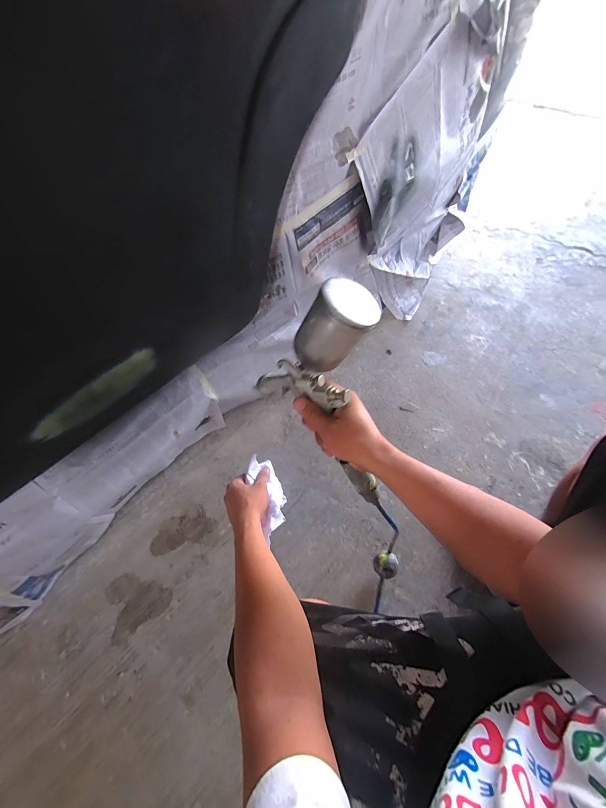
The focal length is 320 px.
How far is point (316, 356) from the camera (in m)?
0.357
